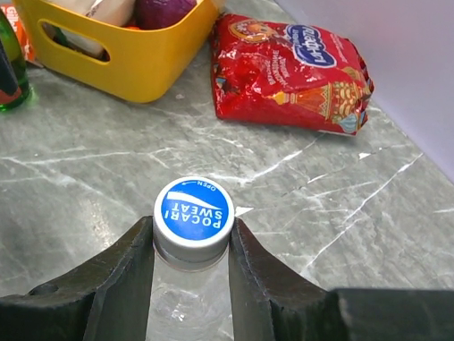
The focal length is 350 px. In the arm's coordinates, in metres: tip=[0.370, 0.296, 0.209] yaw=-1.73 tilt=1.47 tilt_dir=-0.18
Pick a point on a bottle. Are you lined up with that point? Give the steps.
Bottle: pixel (193, 213)
Where the gripper would land, going straight down: (190, 226)
Offset right in the picture ≈ -0.002 m
Offset up in the picture ≈ -0.006 m (measured parallel to the ground, though from here the point appears above the landing spot)
Picture right, in the arm's axes = (cos(yaw), sin(yaw)) = (cos(-1.73), sin(-1.73)) = (-0.159, -0.987)
Picture up, in the arm's axes = (-sin(yaw), cos(yaw)) = (0.987, -0.159)
Move = offset right × picture right + offset up × picture up = -0.002 × (-0.159, -0.987) + (-0.006) × (0.987, -0.159) = (-0.006, 0.003) m
Target = tip + move = (0.370, 0.296) + (-0.006, 0.003) = (0.364, 0.299) m
Length of the move = √((-0.006)² + 0.003²) = 0.007 m
Lined up (within 0.02 m)? 0.007 < 0.02, so yes
